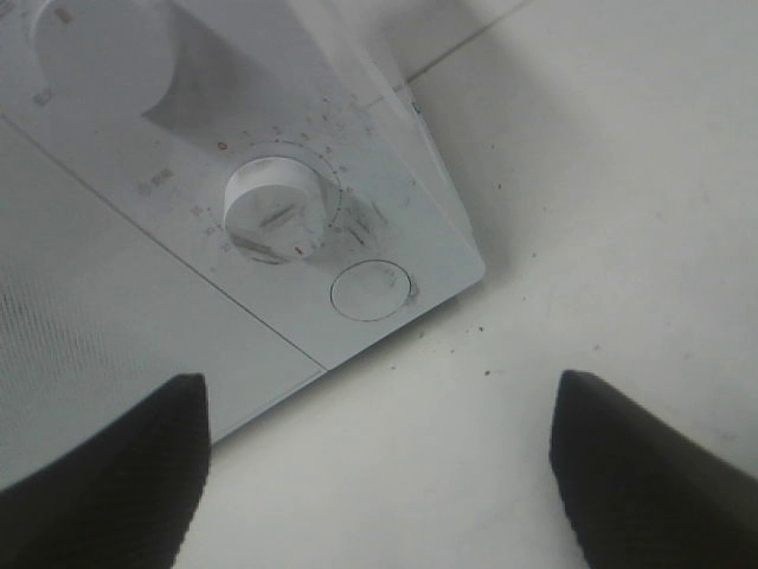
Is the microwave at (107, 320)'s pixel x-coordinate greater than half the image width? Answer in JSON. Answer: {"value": "no"}
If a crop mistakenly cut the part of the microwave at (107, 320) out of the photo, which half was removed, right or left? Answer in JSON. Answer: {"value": "left"}
